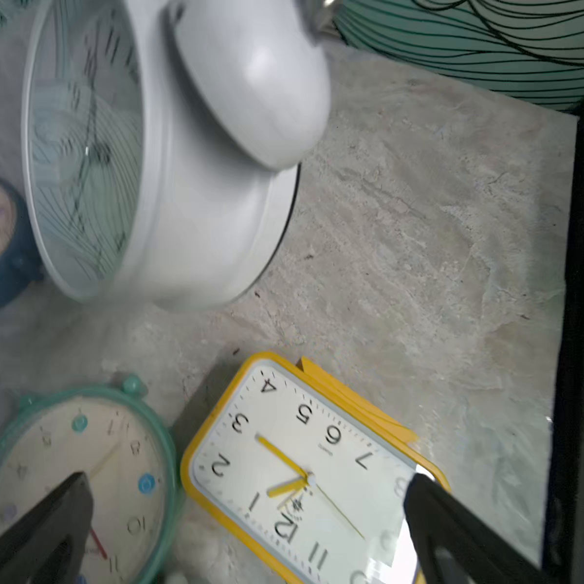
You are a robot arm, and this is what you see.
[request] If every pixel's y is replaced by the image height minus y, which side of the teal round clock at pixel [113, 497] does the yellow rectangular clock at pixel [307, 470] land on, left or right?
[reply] right
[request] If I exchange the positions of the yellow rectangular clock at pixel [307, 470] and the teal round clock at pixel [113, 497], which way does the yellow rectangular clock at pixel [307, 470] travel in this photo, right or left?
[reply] left
